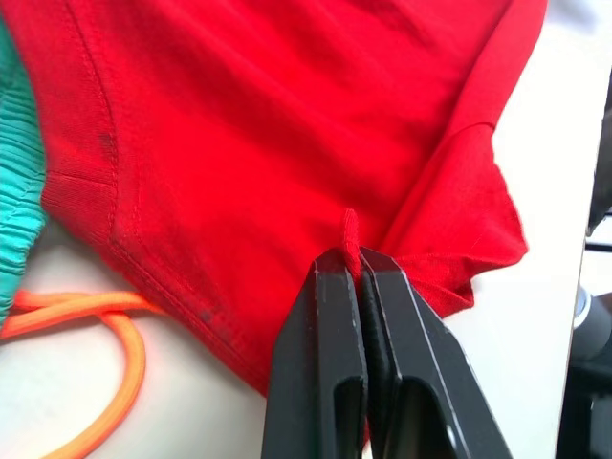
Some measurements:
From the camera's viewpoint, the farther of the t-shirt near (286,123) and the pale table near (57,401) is the t-shirt.
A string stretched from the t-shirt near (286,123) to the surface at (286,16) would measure 6.5 centimetres.
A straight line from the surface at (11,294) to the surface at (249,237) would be 6.4 centimetres long.
